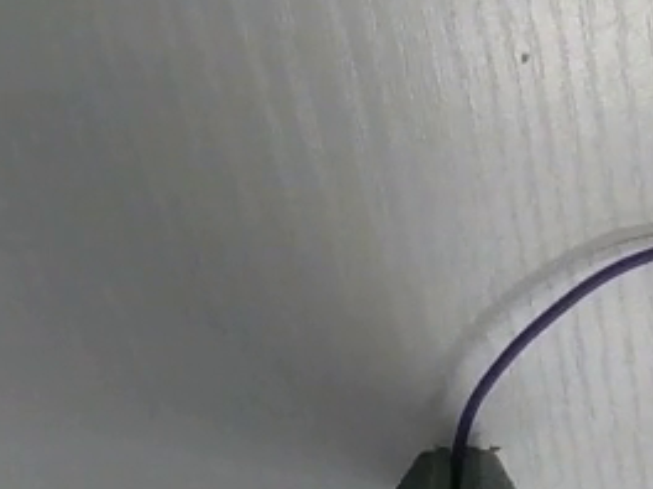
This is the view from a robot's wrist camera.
range to the spot at pixel x=362, y=369 (inches): 5.5
the spot at pixel x=236, y=270 camera range (inches): 5.3
distance camera to the spot at pixel x=473, y=164 (inches): 5.2
